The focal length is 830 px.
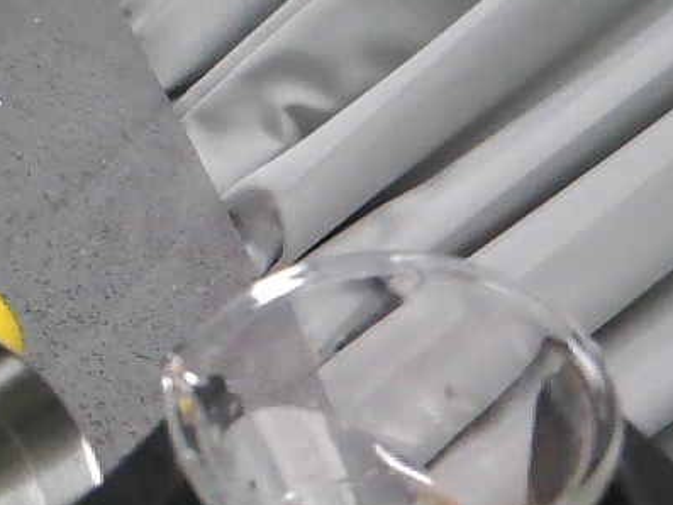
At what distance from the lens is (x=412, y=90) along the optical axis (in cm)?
64.3

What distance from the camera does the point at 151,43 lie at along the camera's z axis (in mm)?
831

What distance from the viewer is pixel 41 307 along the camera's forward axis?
1.603 ft

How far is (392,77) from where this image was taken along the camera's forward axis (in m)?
0.665

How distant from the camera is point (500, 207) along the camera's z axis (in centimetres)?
62.0

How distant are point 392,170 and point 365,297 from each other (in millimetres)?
572

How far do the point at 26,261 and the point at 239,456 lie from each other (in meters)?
0.423

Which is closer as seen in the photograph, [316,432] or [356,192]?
[316,432]

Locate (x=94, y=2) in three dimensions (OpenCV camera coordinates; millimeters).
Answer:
(-232, -241, 812)

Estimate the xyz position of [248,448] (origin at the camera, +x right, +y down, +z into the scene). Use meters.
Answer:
(-0.012, 0.026, 0.115)

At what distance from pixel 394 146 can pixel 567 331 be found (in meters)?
0.571

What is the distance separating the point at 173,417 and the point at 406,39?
0.656 m

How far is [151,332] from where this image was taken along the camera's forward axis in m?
0.555

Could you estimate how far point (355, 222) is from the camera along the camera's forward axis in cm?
71.4

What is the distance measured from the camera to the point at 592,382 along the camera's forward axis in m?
0.099

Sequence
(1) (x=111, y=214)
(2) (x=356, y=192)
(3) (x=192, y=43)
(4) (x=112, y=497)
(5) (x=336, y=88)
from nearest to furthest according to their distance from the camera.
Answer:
1. (4) (x=112, y=497)
2. (1) (x=111, y=214)
3. (2) (x=356, y=192)
4. (5) (x=336, y=88)
5. (3) (x=192, y=43)

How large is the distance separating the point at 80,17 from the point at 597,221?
49.7 cm

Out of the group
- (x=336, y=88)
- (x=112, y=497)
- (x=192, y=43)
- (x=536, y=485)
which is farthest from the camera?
(x=192, y=43)

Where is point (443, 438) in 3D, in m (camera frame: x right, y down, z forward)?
(0.016, 0.027, 0.123)

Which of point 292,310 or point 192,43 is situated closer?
point 292,310

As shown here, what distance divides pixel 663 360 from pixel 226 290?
1.079 feet

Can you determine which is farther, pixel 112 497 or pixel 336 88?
pixel 336 88

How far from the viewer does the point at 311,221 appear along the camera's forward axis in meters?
0.698
